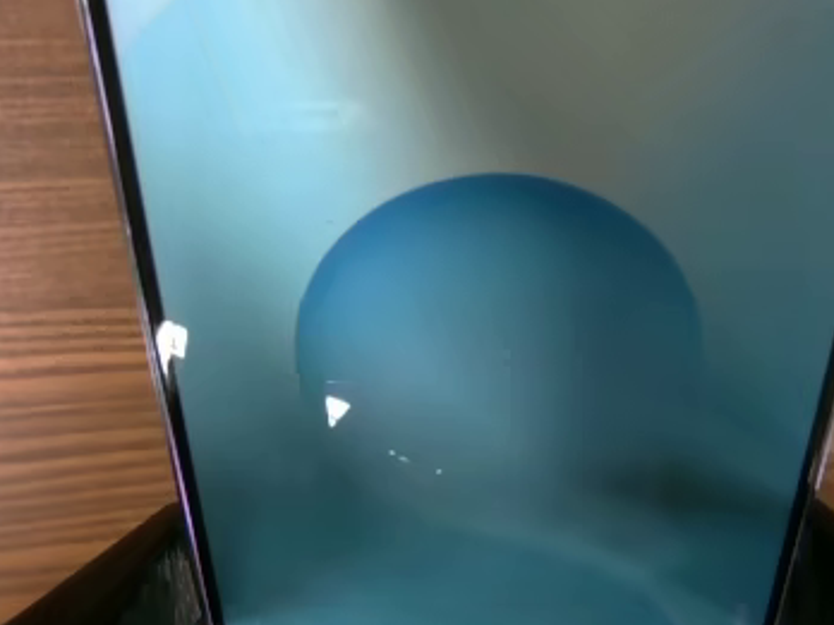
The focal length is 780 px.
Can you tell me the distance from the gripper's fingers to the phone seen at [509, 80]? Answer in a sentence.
The phone lies roughly 2.3 inches from the fingertips.
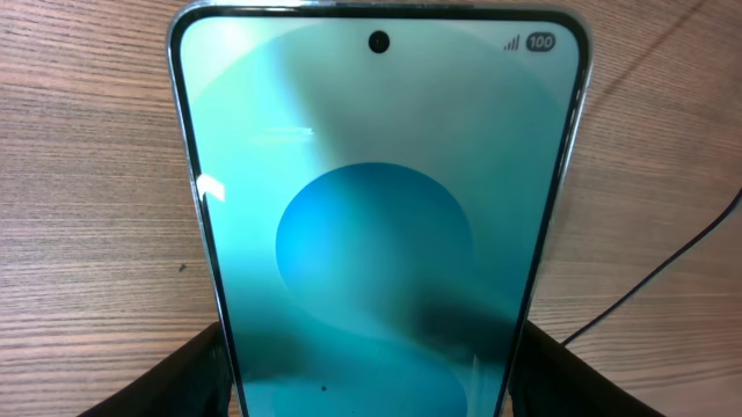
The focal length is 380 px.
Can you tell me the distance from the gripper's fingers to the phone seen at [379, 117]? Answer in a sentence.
The phone lies roughly 2.3 inches from the fingertips.
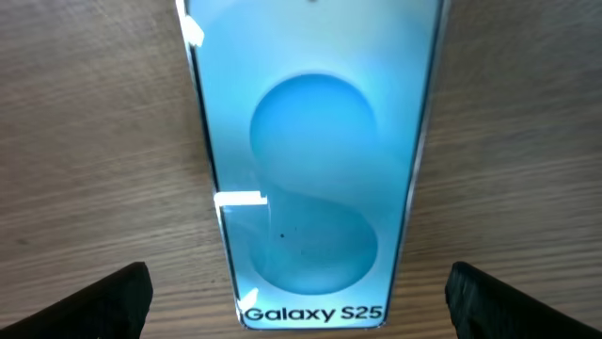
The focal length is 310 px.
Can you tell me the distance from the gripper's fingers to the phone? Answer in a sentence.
The phone lies roughly 2.5 inches from the fingertips.
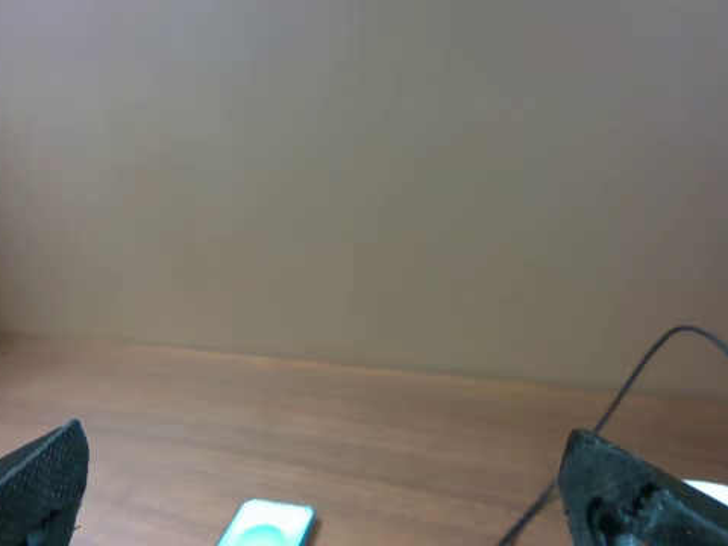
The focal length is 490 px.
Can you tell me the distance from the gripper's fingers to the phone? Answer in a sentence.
The phone lies roughly 14.4 inches from the fingertips.
